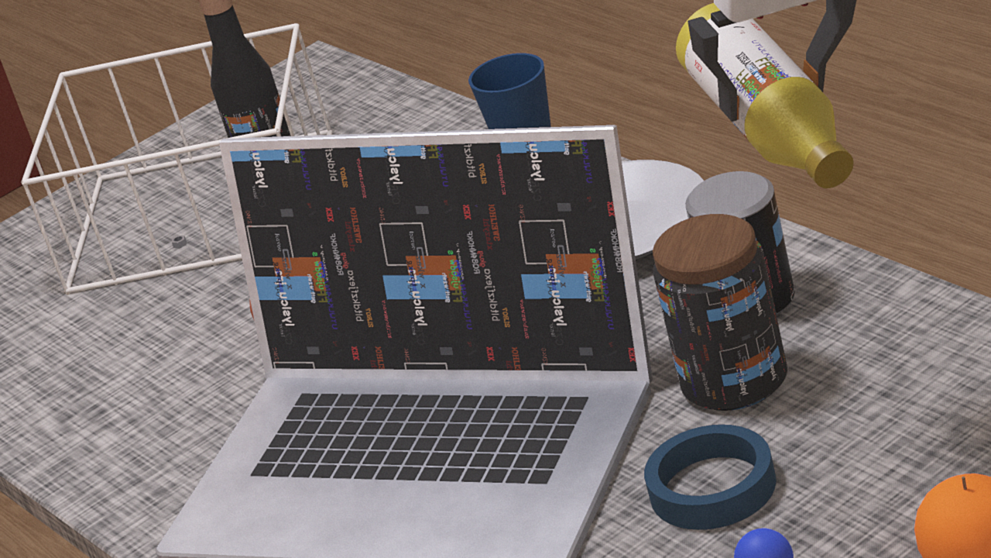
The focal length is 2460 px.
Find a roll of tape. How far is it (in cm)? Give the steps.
Pixel: (718, 503)
Edge pixels: (648, 492), (772, 461)
Apparent size = √((772 - 648)² + (492 - 461)²) = 128 px
Physical size ≈ 9.6 cm
Depth = focal length × physical size / apparent size = 2460 × 9.6 / 128 = 184.5 cm
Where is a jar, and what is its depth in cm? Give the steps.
Pixel: (719, 311)
Edge pixels: (696, 216), (742, 407)
Apparent size = √((742 - 696)² + (407 - 216)²) = 196 px
Physical size ≈ 15.6 cm
Depth = focal length × physical size / apparent size = 2460 × 15.6 / 196 = 195.8 cm
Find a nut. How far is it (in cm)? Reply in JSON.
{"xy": [179, 241], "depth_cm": 239.5}
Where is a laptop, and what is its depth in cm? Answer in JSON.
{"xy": [427, 346], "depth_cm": 207.0}
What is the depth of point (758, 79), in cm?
169.6
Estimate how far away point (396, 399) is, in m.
2.066
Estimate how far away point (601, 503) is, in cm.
190.3
